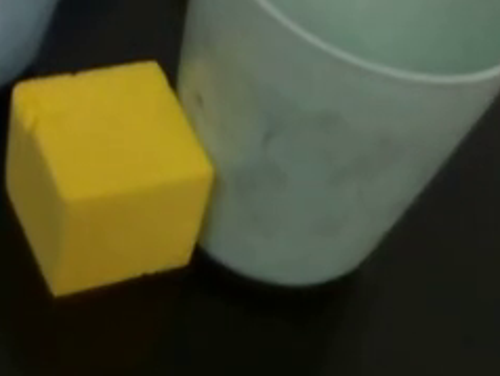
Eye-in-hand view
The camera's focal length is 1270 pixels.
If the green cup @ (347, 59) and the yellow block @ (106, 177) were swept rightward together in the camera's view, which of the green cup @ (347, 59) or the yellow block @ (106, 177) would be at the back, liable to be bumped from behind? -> The yellow block.
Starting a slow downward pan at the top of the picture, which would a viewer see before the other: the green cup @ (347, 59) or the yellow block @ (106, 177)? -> The green cup.
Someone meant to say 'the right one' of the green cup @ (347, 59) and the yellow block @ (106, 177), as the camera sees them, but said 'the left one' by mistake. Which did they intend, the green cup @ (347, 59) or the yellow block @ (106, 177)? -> The green cup.
